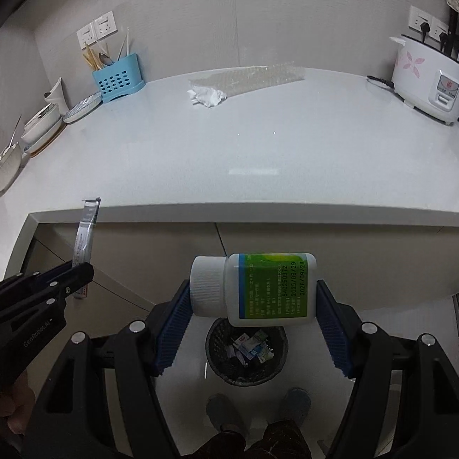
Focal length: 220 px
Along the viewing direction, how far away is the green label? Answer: 10.2 cm
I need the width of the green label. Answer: 3.3 cm
